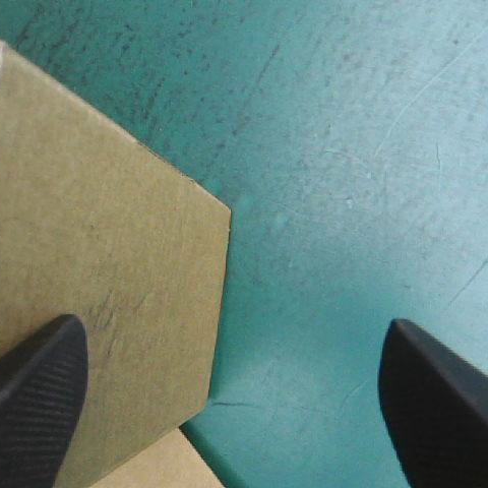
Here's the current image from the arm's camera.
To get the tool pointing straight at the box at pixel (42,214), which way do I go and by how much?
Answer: left: 42 millimetres, then up: 36 millimetres
